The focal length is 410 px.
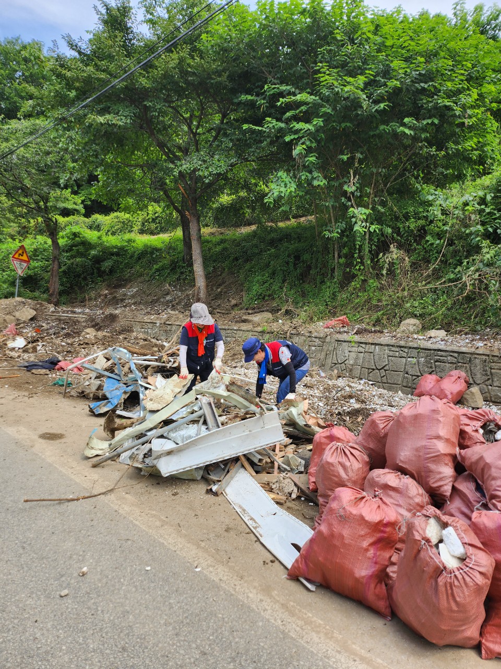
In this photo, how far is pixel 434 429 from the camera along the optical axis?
8.55 feet

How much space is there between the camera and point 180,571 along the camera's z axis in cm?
246

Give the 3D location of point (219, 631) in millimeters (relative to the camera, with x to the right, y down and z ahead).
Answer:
(-154, 1472, 2018)

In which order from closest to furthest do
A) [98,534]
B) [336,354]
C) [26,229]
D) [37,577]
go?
[37,577] → [98,534] → [336,354] → [26,229]

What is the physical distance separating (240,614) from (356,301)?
735cm

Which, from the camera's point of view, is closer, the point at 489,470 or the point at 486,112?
the point at 489,470

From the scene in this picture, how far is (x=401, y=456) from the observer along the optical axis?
2.65 m

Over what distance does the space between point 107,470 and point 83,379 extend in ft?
10.7

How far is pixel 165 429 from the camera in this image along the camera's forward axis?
3.54 meters

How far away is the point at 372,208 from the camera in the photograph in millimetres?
9055

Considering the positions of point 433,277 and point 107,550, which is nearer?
point 107,550

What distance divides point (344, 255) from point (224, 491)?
755 cm

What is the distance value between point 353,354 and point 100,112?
27.3 ft

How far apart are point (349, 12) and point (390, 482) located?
9.63 meters

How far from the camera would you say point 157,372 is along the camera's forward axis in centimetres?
616

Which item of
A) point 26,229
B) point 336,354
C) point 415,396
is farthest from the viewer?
point 26,229

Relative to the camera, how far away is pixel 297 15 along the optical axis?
8523mm

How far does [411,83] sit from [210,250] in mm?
8143

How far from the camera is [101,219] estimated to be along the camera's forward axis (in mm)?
23562

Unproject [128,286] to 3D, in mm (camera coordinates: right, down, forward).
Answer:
(-4938, -1927, 16406)

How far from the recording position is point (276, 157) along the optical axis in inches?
414

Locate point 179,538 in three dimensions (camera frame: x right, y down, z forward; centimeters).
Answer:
(-49, 140, 280)

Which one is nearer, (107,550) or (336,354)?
(107,550)
